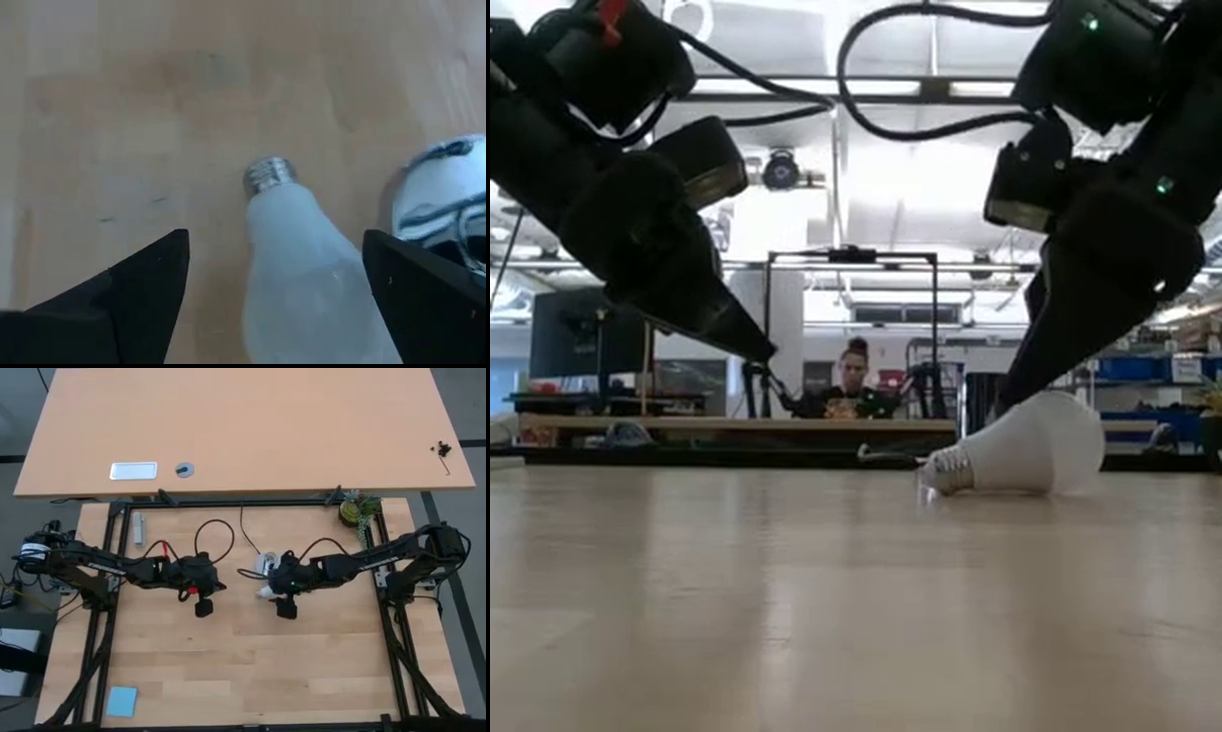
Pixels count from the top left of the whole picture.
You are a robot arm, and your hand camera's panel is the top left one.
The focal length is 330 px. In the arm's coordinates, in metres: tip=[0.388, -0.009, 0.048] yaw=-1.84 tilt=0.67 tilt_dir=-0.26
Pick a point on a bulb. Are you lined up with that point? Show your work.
Bulb: at (306, 264)
Going straight down, the gripper lands at: (272, 245)
Offset right in the picture ≈ 0.012 m
Offset up in the picture ≈ -0.008 m
Picture right, in the arm's axes = (cos(yaw), sin(yaw)) = (cos(-1.84), sin(-1.84)) = (-0.266, -0.964)
Picture up, in the arm's axes = (-sin(yaw), cos(yaw)) = (0.964, -0.266)
Move = offset right × picture right + offset up × picture up = 0.012 × (-0.266, -0.964) + (-0.008) × (0.964, -0.266) = (-0.011, -0.009) m
Goal = tip + move = (0.388, -0.009) + (-0.011, -0.009) = (0.377, -0.018) m
Length of the move = √((-0.011)² + (-0.009)²) = 0.014 m
Lined up (within 0.02 m)? 0.014 < 0.02, so yes
